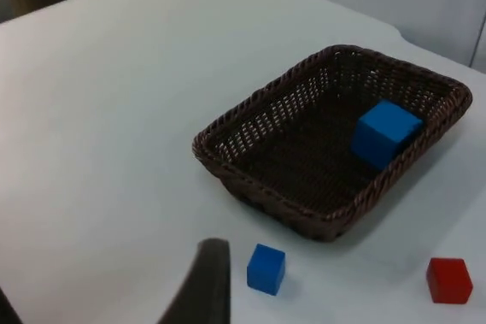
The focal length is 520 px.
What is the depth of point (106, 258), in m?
0.516
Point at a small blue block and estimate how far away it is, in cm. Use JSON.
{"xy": [266, 269], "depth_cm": 46.2}
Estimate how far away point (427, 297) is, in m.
0.470
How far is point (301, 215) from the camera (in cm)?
46.3
